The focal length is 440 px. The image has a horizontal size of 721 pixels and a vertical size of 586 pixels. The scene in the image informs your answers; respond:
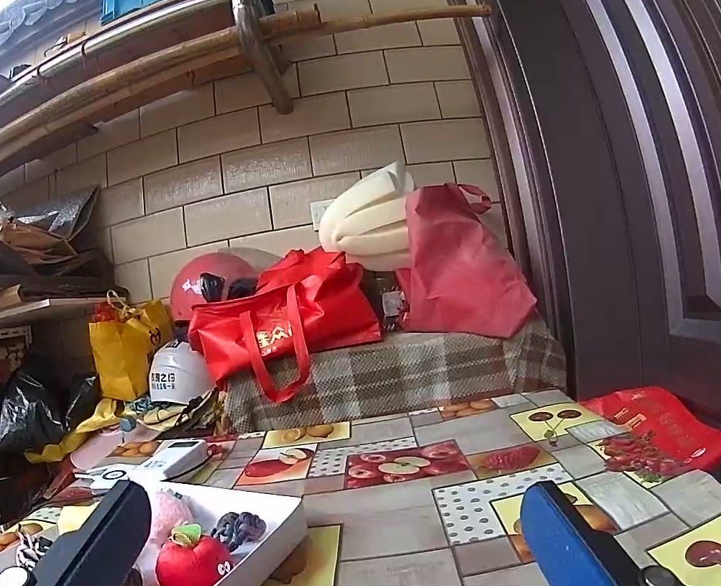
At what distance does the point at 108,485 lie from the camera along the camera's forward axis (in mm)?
527

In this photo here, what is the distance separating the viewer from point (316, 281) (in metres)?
0.911

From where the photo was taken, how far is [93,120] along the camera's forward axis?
3.965 feet

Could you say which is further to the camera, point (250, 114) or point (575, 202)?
point (250, 114)

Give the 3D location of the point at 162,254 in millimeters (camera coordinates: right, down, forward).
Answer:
(-600, -130, 1259)

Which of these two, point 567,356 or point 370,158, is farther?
point 370,158

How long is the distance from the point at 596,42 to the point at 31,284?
139.5 cm

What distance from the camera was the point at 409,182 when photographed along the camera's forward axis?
1071 millimetres

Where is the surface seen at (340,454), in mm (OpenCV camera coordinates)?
(-29, 238, 625)

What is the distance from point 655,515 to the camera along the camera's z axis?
0.300m

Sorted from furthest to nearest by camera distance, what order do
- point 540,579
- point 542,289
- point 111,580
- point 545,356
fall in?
1. point 542,289
2. point 545,356
3. point 540,579
4. point 111,580

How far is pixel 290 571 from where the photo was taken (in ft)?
1.088

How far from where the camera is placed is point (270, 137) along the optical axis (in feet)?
4.131

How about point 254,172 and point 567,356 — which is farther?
point 254,172

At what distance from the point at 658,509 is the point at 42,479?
1446 millimetres

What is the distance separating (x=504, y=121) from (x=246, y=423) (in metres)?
0.938

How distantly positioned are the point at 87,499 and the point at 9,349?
84.5 cm

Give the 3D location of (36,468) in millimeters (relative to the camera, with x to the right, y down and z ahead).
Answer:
(-980, 496, 998)

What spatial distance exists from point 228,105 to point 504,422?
3.896 feet

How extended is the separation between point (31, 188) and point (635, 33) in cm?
184.6

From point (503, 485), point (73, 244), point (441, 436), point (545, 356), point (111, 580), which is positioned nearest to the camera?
point (111, 580)

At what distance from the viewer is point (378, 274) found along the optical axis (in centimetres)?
108.9

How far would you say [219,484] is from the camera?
21.83 inches
